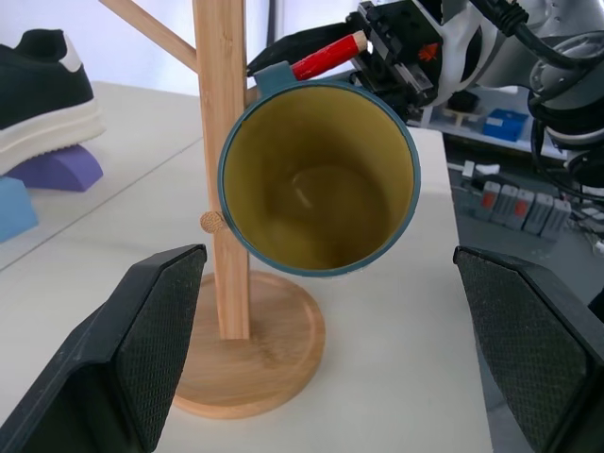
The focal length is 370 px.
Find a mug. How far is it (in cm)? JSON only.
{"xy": [320, 179], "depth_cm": 19.1}
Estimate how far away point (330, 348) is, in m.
0.27
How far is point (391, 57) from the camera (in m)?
0.23
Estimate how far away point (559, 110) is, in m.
0.27
